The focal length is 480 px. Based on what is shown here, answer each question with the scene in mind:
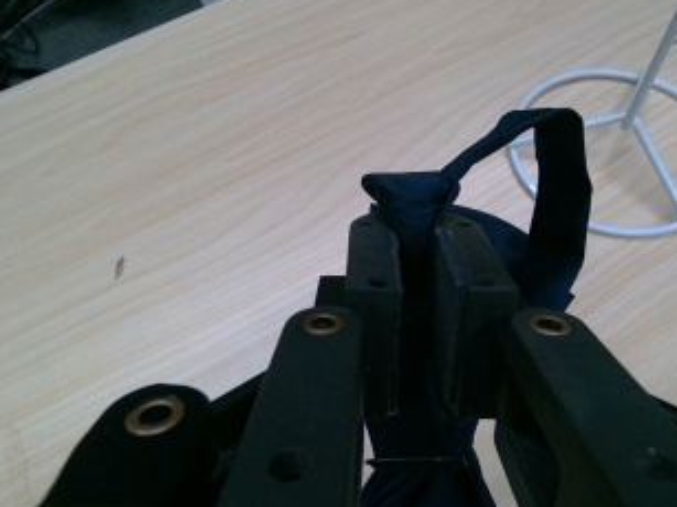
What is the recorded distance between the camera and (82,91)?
40.5 cm

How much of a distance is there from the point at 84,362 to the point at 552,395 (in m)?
0.291

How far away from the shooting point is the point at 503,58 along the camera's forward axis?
354mm

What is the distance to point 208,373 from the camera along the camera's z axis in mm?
273

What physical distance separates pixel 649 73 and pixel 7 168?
0.440 m

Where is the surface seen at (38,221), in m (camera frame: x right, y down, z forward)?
(-0.205, -0.022, 0.346)

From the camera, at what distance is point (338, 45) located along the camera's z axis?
386mm

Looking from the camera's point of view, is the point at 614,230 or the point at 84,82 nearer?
the point at 614,230

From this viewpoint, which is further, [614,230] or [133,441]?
[614,230]

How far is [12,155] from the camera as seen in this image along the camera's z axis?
38.1 cm

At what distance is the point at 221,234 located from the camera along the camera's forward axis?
31.6cm

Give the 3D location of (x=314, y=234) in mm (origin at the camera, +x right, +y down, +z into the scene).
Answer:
(-15, -12, 305)

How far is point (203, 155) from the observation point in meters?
0.351

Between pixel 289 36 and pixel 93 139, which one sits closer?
pixel 93 139

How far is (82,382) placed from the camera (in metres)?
0.283

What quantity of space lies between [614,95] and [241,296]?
0.946 feet

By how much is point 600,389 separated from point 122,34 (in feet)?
5.688

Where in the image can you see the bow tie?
(413,206)
